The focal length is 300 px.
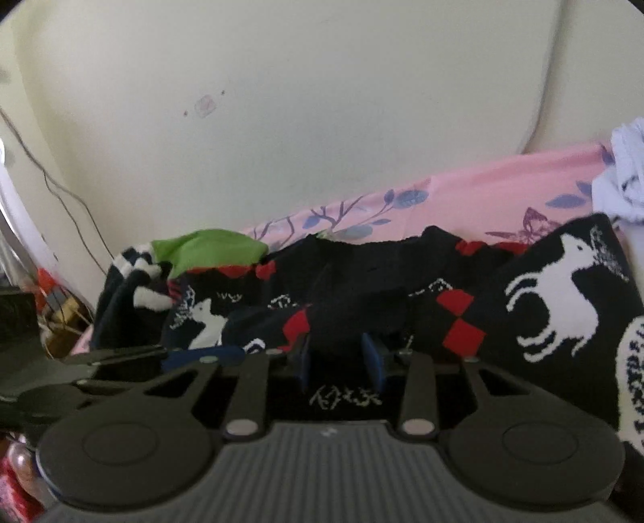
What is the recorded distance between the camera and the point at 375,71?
10.41 inches

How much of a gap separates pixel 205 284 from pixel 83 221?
2.124 ft

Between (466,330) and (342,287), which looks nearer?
(466,330)

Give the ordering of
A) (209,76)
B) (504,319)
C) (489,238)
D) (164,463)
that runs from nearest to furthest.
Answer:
1. (164,463)
2. (504,319)
3. (489,238)
4. (209,76)

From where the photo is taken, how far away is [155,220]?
1.707ft

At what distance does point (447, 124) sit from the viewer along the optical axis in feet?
0.91

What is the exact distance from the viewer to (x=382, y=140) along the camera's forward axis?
31.4cm

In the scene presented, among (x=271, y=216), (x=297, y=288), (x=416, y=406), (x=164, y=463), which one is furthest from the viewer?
(x=271, y=216)

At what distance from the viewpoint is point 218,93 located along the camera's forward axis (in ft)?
1.06

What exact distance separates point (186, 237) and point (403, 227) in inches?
10.81

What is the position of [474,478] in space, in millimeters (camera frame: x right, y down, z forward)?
(25, 37, 40)

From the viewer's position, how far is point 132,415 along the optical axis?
0.170ft

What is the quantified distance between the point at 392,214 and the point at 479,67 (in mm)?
192

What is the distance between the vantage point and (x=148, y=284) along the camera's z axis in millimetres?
283

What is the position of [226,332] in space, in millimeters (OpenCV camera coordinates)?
(-85, 49, 227)

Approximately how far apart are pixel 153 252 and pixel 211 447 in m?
0.35

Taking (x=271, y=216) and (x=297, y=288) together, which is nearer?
(x=297, y=288)

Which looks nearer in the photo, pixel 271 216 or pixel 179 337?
pixel 179 337

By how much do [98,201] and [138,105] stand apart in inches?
12.60

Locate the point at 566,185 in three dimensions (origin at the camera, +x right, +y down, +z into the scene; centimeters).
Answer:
(22.6, -8.4, 21.7)

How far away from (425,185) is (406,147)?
0.161ft

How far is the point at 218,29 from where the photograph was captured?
10.23 inches

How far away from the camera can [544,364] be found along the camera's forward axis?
10.0cm
